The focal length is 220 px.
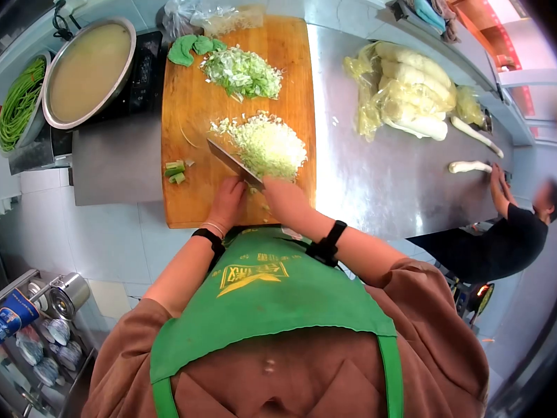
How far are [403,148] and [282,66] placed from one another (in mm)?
538

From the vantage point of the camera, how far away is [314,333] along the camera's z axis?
163 millimetres

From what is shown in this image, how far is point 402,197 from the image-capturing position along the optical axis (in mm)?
726

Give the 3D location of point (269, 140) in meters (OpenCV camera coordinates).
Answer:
(-0.022, -0.175, 0.532)

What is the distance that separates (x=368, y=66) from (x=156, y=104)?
2.228ft

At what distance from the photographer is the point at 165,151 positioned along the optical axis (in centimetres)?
49.9

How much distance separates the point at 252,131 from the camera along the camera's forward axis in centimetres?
52.7

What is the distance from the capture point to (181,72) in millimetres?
467

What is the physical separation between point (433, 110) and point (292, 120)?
51.0 cm

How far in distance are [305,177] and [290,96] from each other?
0.24m

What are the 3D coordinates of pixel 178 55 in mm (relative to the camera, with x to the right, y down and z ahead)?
(-273, -438, 442)

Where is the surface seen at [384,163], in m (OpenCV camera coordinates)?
(0.378, -0.159, 0.685)

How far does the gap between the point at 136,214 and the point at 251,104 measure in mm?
1144

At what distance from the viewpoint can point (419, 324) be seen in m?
0.19

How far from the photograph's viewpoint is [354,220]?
69.6cm

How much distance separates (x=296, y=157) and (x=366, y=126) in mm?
275

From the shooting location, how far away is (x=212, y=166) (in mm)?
545

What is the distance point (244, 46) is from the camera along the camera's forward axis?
0.49 metres

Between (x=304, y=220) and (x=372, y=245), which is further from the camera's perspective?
(x=304, y=220)
